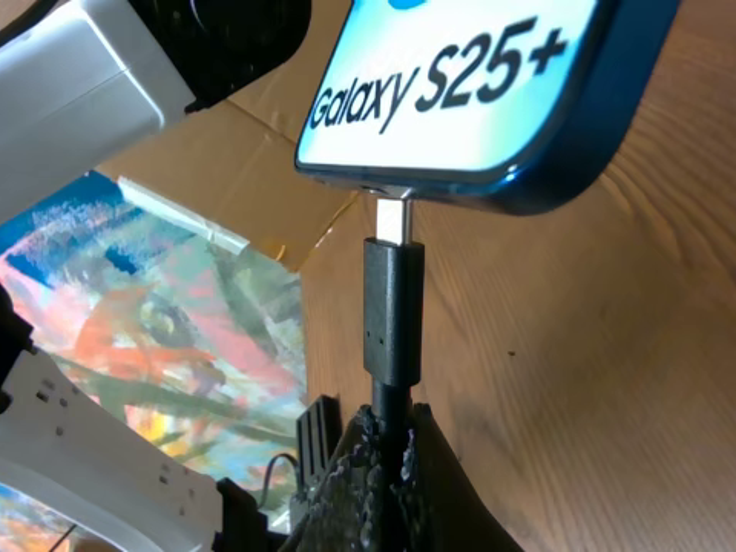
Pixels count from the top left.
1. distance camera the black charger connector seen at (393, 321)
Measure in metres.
0.088 metres
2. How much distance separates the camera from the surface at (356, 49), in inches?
4.0 inches
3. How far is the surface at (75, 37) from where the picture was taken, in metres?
0.180 metres
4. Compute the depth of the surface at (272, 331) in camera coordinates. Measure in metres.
1.048 metres
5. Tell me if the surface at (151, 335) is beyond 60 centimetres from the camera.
Yes
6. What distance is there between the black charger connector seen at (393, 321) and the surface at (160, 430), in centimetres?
125.9 centimetres
